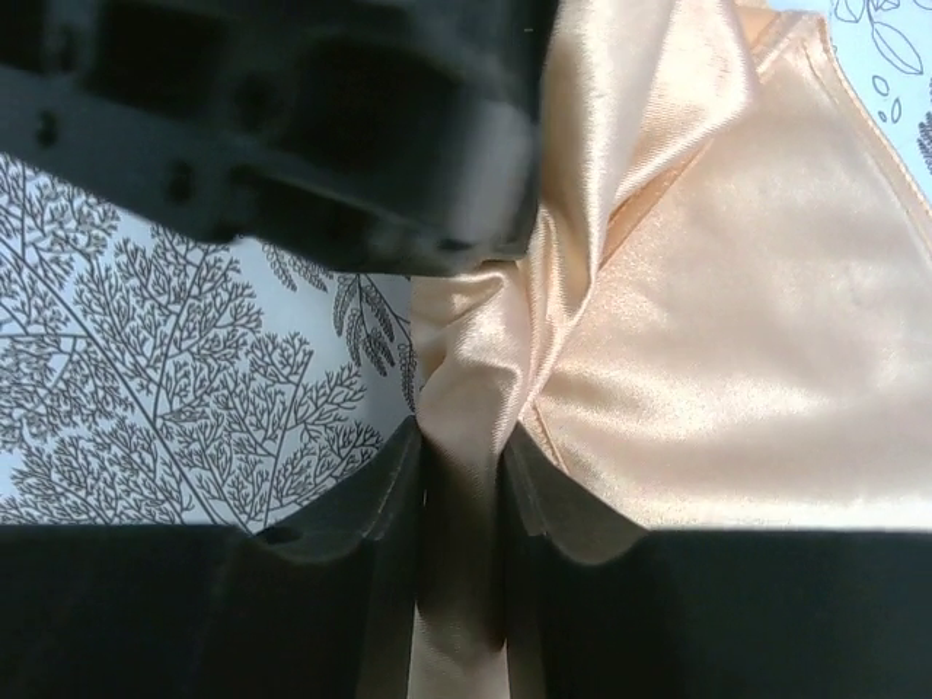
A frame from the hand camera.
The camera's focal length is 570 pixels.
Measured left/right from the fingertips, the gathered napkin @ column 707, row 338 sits 3 inches right.
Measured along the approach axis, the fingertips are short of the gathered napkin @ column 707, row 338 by 1 inch.
